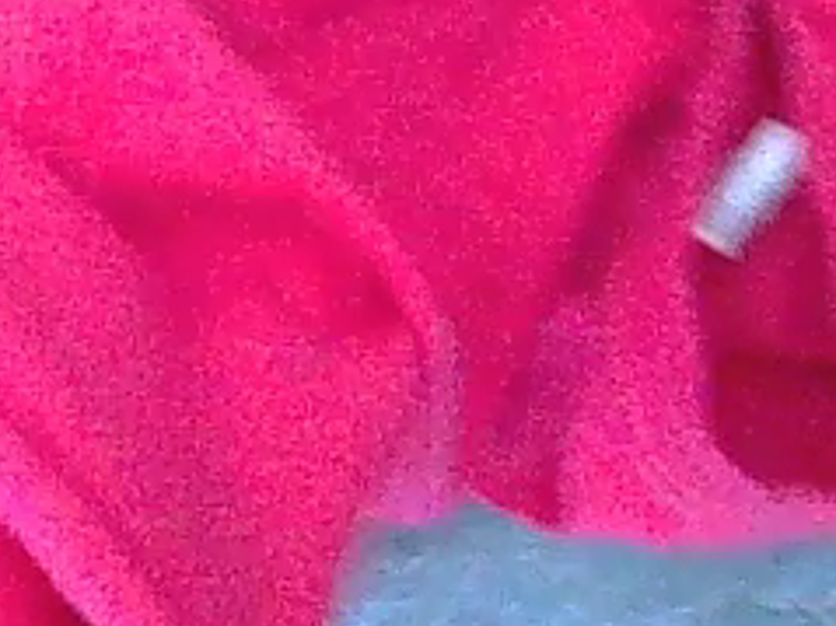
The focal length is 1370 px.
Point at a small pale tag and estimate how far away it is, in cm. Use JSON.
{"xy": [760, 180], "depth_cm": 23.9}
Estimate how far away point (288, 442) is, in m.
0.218
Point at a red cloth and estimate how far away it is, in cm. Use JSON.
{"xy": [176, 173], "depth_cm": 23.0}
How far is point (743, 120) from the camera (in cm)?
24.4
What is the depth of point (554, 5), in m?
0.251
